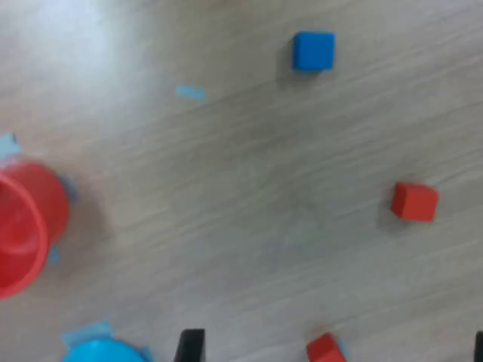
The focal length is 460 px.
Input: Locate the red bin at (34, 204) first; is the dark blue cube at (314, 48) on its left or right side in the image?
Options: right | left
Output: right
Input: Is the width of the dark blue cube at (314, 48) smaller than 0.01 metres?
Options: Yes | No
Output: No
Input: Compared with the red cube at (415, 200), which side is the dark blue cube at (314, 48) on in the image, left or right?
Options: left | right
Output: left
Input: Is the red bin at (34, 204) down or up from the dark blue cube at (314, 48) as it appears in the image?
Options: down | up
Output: down
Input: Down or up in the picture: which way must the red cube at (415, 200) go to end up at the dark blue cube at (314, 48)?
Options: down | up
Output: up
